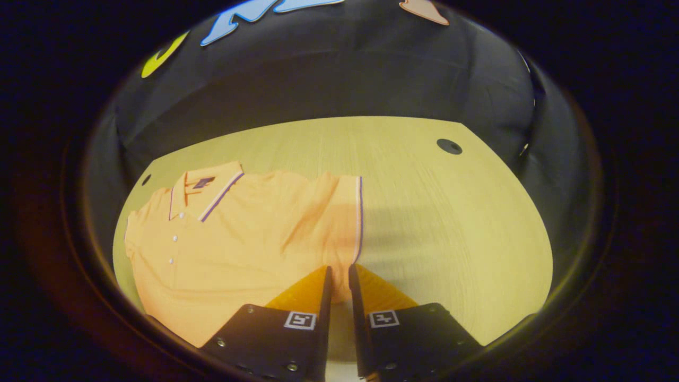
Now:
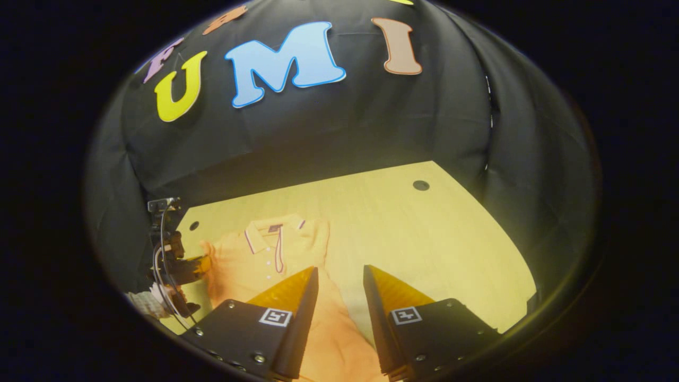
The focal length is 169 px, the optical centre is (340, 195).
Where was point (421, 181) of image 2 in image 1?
[450, 141]
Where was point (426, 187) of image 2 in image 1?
[456, 149]
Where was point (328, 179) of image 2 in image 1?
[306, 123]
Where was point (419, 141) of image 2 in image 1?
[446, 92]
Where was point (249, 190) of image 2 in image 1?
[207, 139]
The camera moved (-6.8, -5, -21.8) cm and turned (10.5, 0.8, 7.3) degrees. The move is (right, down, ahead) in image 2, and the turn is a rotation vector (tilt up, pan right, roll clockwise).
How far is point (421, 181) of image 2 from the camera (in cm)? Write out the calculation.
In image 1: (450, 141)
Lens distortion: too large to triangulate
Estimated depth ≈ 54.4 cm
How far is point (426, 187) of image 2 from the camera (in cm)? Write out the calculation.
In image 1: (456, 149)
Lens distortion: too large to triangulate
Estimated depth ≈ 51.4 cm
